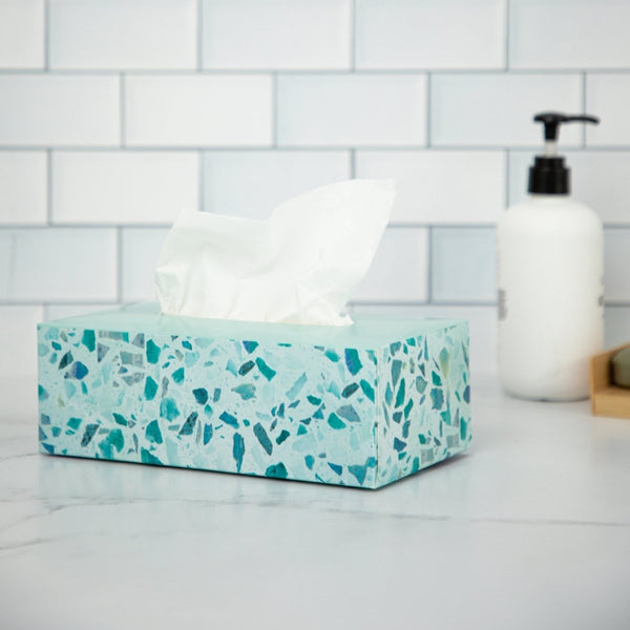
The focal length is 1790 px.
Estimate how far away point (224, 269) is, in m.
1.129
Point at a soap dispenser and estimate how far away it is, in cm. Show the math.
Position in the image: (550, 280)
Opposite edges: (546, 398), (554, 112)
Apparent size = √((554 − 546)² + (398 − 112)²) = 286 px
Real size ≈ 19.8 cm
Distance from the camera = focal length × real size / apparent size = 1790 × 19.8 / 286 = 123.9 cm
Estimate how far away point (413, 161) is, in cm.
136.4
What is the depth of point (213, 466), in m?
1.051
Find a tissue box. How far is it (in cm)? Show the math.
Position in the image: (255, 395)
Opposite edges: (41, 385), (466, 404)
Apparent size = √((466 − 41)² + (404 − 385)²) = 425 px
Real size ≈ 24.9 cm
Distance from the camera = focal length × real size / apparent size = 1790 × 24.9 / 425 = 104.9 cm
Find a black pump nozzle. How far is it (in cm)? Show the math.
Position in the image: (550, 161)
Opposite edges: (543, 193), (564, 113)
Apparent size = √((564 − 543)² + (193 − 113)²) = 83 px
Real size ≈ 5.7 cm
Distance from the camera = focal length × real size / apparent size = 1790 × 5.7 / 83 = 122.9 cm
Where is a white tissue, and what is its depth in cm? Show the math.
Position in the image: (275, 257)
Opposite edges: (158, 291), (386, 224)
Apparent size = √((386 − 158)² + (291 − 224)²) = 238 px
Real size ≈ 14.8 cm
Distance from the camera = focal length × real size / apparent size = 1790 × 14.8 / 238 = 111.3 cm
